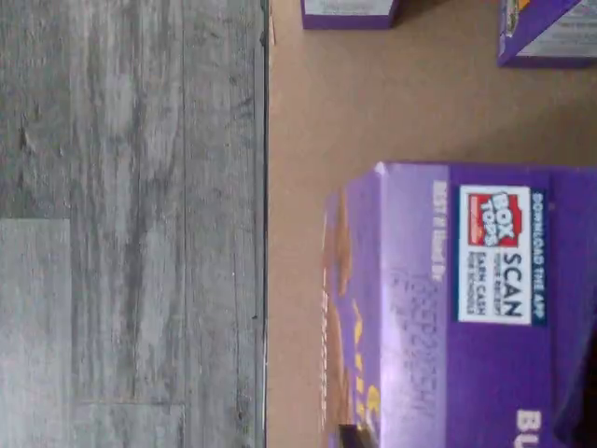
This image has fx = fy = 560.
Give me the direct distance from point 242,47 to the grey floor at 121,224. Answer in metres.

0.143 m

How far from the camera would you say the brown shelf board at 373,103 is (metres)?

0.305 m

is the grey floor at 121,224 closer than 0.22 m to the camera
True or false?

false

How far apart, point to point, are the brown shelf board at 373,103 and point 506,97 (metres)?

0.071 m

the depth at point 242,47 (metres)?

0.375 m

